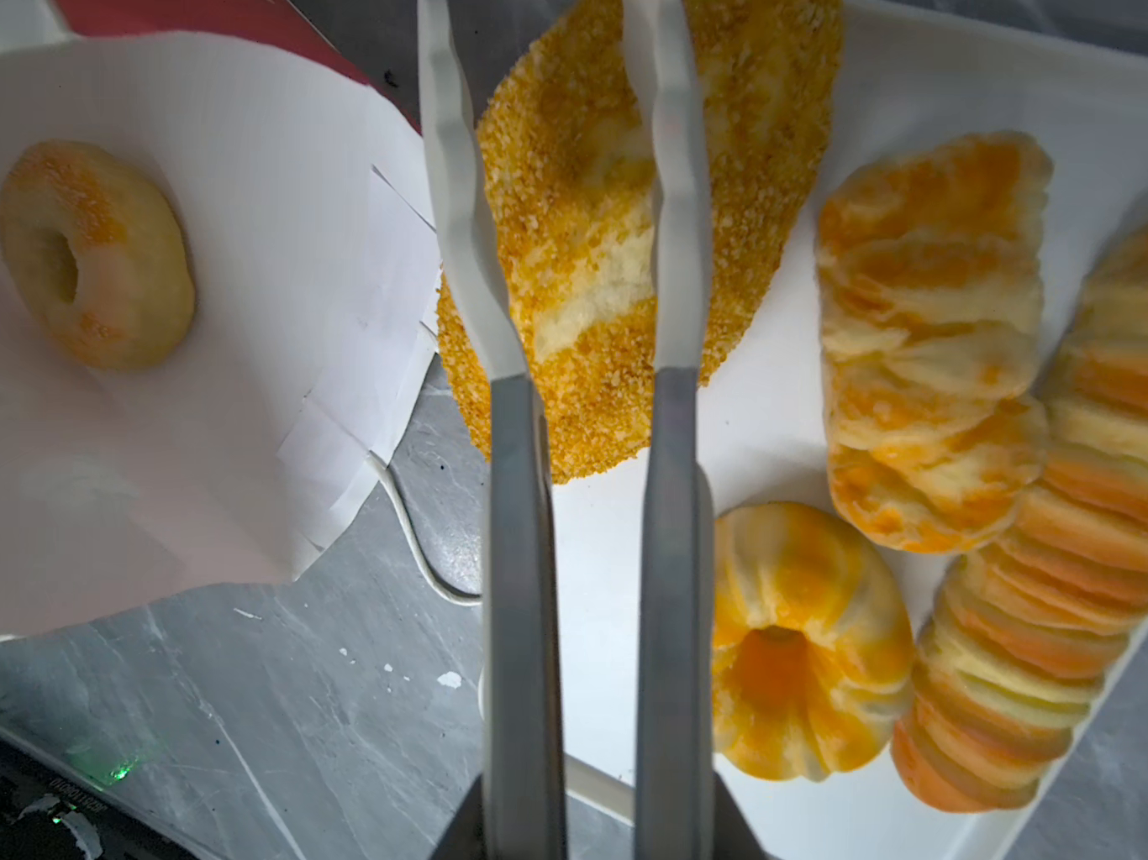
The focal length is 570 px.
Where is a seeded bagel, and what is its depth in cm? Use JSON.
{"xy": [96, 251], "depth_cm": 24.4}
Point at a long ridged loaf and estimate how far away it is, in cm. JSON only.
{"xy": [1113, 514], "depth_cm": 16.8}
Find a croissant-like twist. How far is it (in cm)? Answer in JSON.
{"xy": [929, 339], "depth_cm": 16.1}
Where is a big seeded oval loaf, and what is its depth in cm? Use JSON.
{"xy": [755, 165], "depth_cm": 15.2}
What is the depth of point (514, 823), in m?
0.069
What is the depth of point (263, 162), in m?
0.249
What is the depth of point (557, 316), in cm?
15.9
